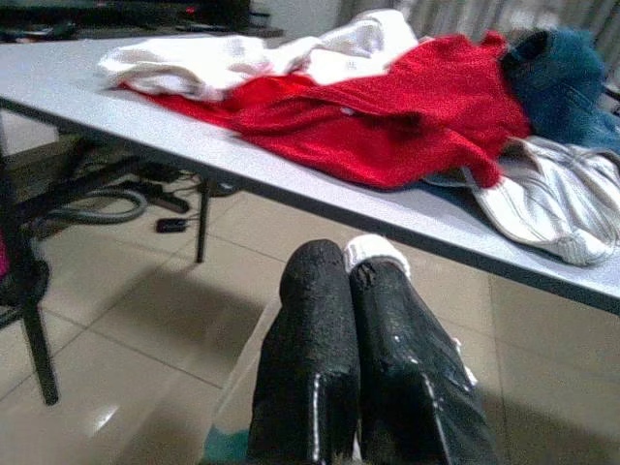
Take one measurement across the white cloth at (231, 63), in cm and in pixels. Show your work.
True span ≈ 40.3 cm
Edge pixels: (105, 80), (416, 40)
Apparent span = √((416 − 105)² + (80 − 40)²) = 314 px
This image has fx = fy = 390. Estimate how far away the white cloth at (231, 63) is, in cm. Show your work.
Depth = focal length × true span / apparent span = 390 × 40.3 / 314 = 50.1 cm
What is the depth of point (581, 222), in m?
0.353
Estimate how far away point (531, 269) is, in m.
0.312
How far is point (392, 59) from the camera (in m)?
0.473
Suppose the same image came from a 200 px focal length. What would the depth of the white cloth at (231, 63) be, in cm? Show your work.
Depth = focal length × true span / apparent span = 200 × 40.3 / 314 = 25.7 cm
